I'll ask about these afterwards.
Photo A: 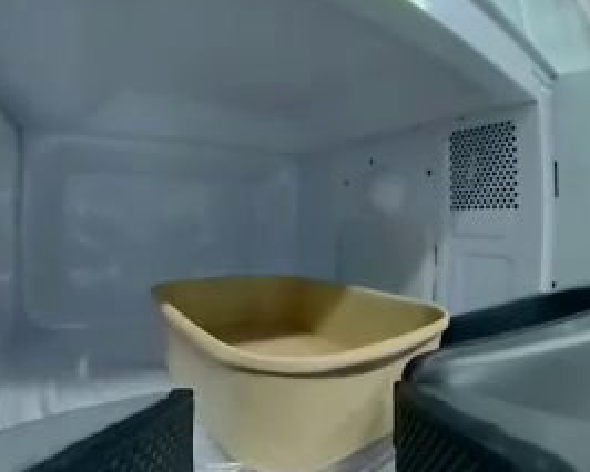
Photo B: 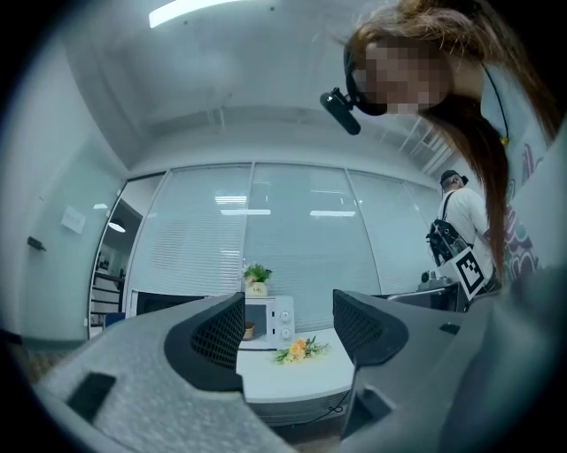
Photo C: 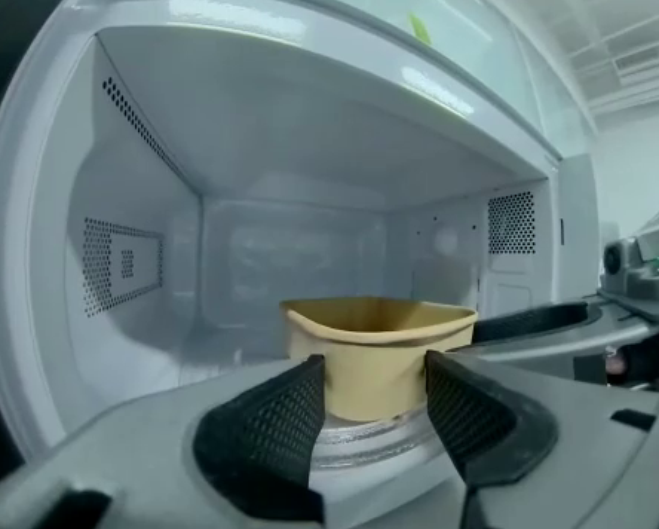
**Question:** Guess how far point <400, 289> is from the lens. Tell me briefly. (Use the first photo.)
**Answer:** Approximately 256mm.

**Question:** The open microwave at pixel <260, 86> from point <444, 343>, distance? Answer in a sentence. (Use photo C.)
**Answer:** My estimate is 145mm.

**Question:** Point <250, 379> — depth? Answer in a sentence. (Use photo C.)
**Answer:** The depth is 77mm.

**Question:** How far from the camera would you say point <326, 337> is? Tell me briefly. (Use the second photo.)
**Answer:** 613mm.

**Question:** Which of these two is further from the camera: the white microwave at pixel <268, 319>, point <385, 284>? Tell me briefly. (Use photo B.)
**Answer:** Farther: point <385, 284>

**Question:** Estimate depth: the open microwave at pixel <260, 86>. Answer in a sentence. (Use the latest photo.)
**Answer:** It's roughly 79mm from the lens.

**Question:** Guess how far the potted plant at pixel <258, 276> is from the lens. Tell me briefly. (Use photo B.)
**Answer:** About 702mm.

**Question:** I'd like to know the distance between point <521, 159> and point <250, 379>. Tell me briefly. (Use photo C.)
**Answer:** approx 196mm

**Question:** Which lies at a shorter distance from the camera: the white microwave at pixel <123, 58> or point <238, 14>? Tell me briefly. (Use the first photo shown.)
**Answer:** point <238, 14>

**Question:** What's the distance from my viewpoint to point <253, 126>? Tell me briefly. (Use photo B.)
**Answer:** 1769mm or so.

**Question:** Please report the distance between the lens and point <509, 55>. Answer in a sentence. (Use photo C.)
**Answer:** It's roughly 566mm from the lens.

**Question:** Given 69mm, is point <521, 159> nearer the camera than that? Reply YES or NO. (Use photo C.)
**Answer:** NO

